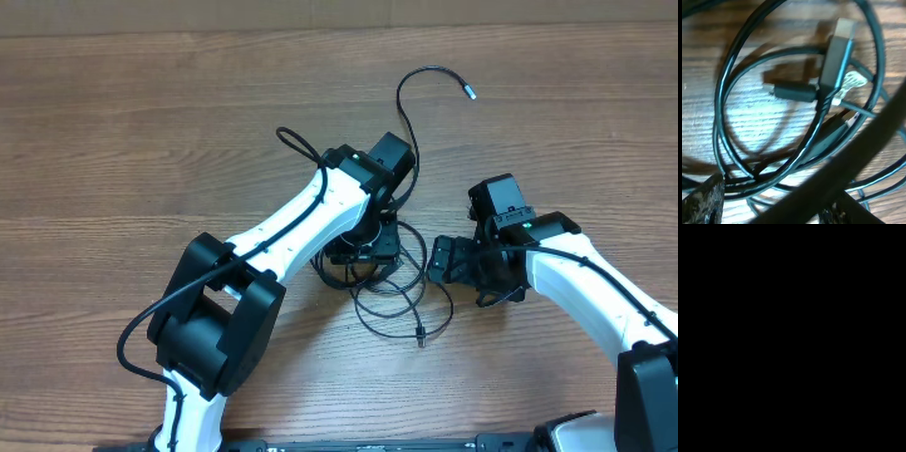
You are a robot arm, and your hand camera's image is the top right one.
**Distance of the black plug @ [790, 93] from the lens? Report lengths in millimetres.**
Around 102 mm

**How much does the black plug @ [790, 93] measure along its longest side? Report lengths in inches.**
Around 1.1 in

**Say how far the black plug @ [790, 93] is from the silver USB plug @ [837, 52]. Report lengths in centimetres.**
Around 2.9 cm

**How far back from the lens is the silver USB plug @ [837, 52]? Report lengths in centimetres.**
Around 8.5 cm

